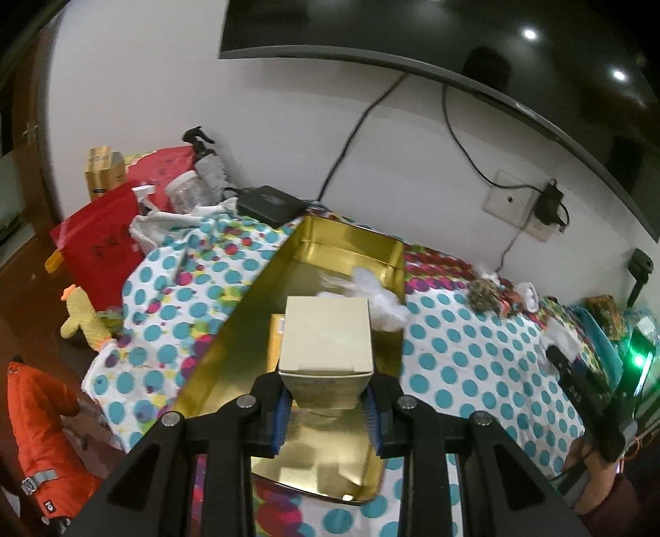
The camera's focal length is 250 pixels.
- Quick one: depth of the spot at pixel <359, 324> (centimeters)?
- About 8.2 cm
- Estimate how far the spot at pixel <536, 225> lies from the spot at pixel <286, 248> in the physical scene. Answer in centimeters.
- About 46.6 cm
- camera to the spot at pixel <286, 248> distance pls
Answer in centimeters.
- About 32.0 cm
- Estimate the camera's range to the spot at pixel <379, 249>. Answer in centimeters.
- About 37.7 cm
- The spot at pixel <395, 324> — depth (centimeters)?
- About 21.9 cm
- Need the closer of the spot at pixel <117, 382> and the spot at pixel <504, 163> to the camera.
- The spot at pixel <117, 382>
